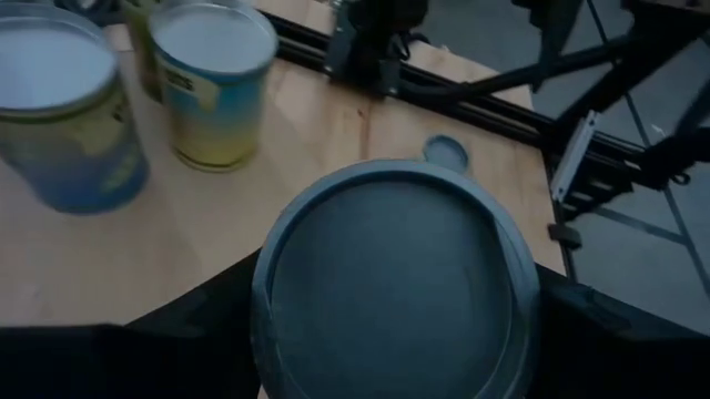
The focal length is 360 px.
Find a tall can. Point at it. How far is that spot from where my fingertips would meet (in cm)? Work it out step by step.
Where the fingertips would meet: pixel (390, 266), depth ~ 11.0 cm
Tall can: pixel (215, 40), depth ~ 20.0 cm
Forward = object depth - fingertip depth = 20.0 - 11.0 = 9.0 cm
Right of the fingertips ~ -9.0 cm
Down from the fingertips ~ -11.1 cm
Distance = sqrt(forward**2 + right**2 + down**2) = sqrt(9.0**2 + (-9.0)**2 + (-11.1)**2) = 16.9 cm
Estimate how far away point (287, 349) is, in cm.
8.0
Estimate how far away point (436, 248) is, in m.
0.088
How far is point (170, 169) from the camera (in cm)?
25.6
